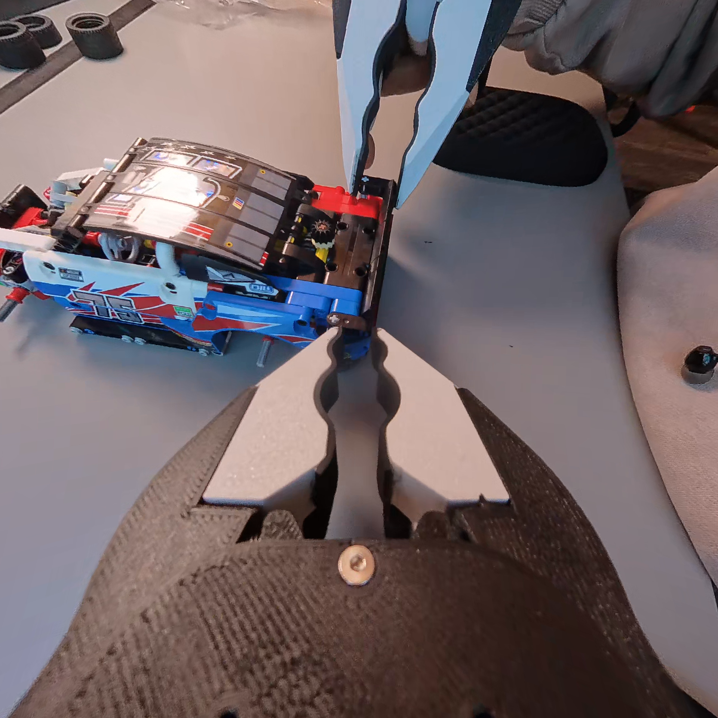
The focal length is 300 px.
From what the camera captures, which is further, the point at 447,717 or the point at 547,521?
the point at 547,521

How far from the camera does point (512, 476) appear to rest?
0.07 meters

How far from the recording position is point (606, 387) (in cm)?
19.9

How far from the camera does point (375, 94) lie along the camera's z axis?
16.3 cm

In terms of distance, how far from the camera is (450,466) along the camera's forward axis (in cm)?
7.1

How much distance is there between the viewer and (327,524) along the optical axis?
0.15 meters

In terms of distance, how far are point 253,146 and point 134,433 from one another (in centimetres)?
26.7

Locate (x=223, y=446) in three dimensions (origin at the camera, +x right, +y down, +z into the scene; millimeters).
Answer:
(-34, 22, 75)

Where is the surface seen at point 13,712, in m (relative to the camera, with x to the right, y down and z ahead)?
(-0.045, 0.046, 0.039)

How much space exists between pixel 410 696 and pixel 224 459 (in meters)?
0.06

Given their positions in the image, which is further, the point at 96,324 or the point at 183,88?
the point at 183,88

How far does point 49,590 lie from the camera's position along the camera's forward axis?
13.5cm

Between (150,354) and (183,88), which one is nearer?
(150,354)

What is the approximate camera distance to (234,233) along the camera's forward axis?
0.487 feet

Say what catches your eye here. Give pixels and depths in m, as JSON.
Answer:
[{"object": "lego race car", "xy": [175, 217], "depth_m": 0.144}, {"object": "grey table", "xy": [142, 411], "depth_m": 0.172}, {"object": "black padded seat", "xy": [524, 136], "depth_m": 0.280}]

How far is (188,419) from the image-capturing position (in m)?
0.17

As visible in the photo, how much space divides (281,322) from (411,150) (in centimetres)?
12.2

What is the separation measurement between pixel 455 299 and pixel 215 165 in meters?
0.17
